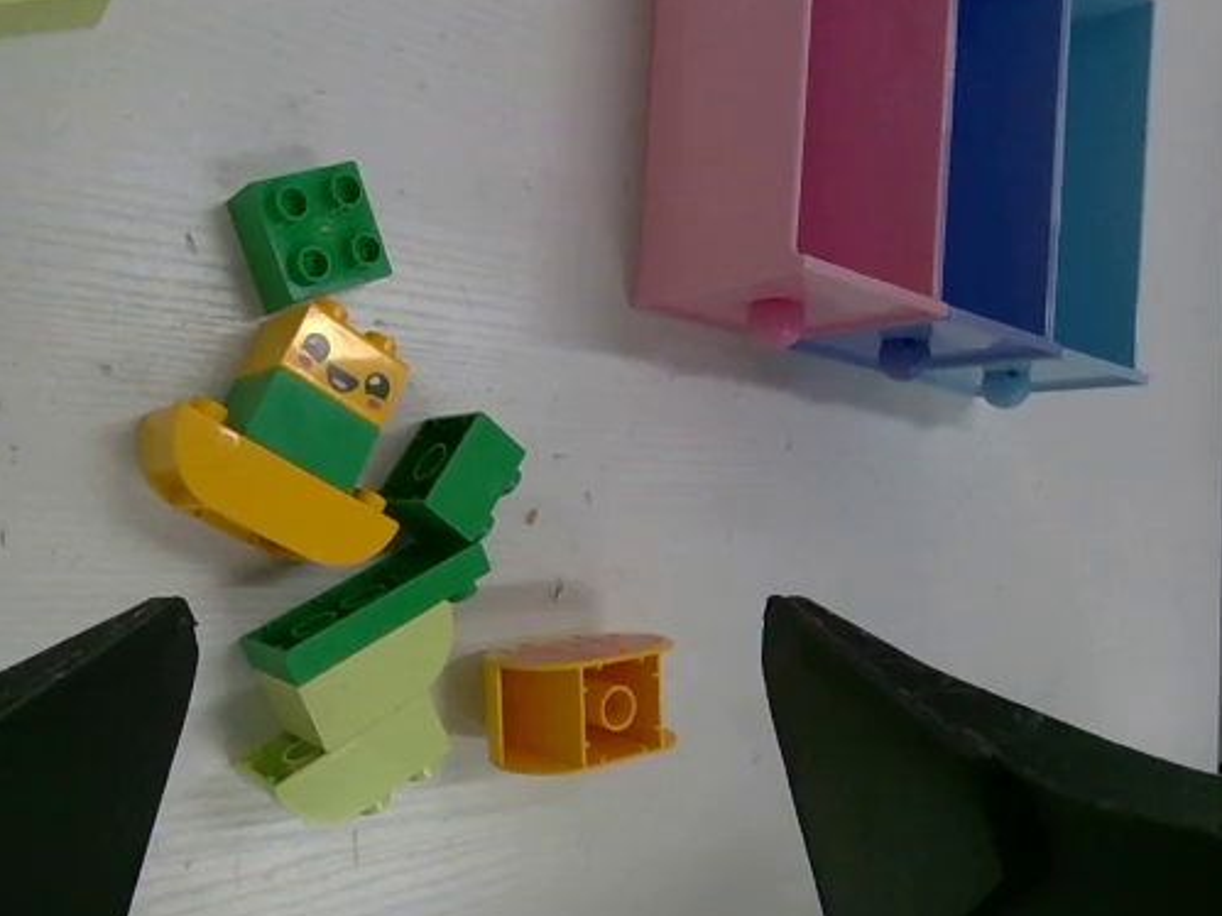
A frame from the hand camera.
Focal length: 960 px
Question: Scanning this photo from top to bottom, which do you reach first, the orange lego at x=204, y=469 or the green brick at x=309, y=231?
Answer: the green brick

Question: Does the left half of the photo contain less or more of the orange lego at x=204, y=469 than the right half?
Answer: more

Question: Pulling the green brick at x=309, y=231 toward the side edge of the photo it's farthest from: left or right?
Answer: right

